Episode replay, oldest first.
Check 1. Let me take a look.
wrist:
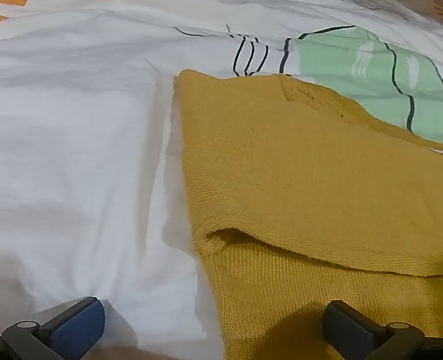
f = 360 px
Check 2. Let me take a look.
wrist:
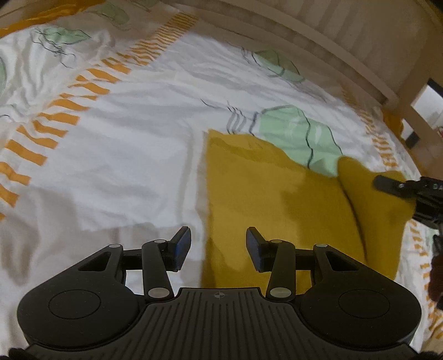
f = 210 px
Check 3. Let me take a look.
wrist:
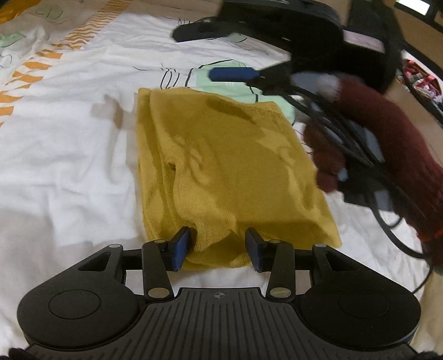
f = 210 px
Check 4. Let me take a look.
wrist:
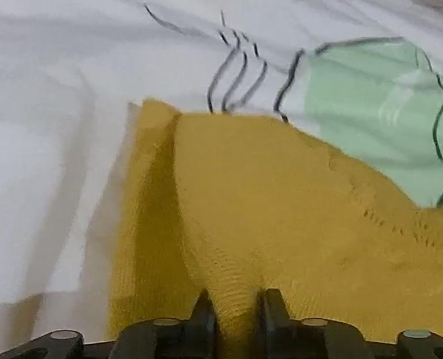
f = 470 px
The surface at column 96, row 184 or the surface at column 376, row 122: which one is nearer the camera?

the surface at column 96, row 184

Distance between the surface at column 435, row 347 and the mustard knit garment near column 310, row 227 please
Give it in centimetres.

9.5 centimeters

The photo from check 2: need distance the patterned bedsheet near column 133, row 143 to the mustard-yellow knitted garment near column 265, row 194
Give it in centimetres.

18.3 centimeters

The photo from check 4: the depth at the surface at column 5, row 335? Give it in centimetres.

13.6 centimeters

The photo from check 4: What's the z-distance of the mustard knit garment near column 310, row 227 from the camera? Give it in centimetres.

17.8 centimeters

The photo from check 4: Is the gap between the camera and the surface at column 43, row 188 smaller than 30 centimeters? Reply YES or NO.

YES

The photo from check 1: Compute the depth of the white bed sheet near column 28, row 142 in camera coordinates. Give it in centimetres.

17.3 centimeters

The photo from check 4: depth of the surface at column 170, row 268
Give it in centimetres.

15.8 centimeters

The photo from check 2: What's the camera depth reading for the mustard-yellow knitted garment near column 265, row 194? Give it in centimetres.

26.3 centimeters

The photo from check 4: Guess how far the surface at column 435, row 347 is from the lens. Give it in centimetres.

8.5 centimeters

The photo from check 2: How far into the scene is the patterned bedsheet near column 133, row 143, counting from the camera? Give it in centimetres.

24.4 centimeters

